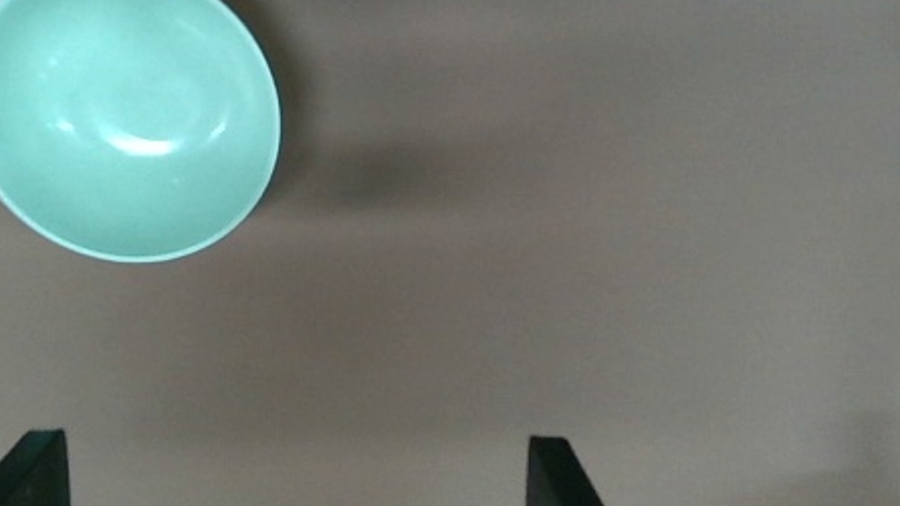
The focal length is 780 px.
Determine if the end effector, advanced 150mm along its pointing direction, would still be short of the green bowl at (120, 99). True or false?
true

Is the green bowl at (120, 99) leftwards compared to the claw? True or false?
true

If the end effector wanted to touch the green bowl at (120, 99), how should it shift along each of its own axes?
left 100mm, up 68mm, forward 220mm

